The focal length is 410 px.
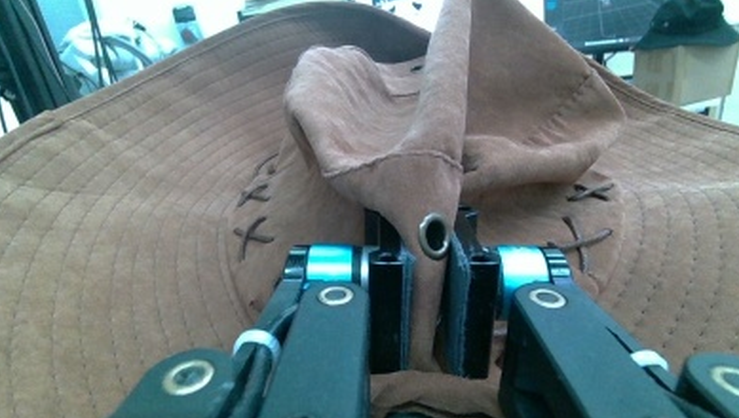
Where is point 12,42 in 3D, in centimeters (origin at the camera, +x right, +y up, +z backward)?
(-66.9, 31.1, -78.8)

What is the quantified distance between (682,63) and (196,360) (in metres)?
1.58

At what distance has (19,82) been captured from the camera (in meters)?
0.81

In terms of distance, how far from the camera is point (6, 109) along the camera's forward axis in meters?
0.84

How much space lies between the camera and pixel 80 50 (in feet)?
6.94

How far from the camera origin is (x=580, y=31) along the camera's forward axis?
1.56 metres

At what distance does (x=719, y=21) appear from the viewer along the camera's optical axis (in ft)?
3.95

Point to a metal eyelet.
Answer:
[432,236]

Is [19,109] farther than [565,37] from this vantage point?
No

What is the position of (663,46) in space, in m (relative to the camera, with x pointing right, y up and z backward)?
(0.895, 0.494, -1.231)

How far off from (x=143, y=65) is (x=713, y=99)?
9.055 feet

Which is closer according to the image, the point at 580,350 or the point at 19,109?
the point at 580,350

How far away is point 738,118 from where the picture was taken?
2260 mm

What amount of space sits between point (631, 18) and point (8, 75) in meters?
1.86

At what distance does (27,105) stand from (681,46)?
65.71 inches

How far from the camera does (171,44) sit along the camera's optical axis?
2767 millimetres

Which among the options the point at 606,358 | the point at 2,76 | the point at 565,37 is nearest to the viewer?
the point at 606,358

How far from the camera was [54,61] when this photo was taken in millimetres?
851
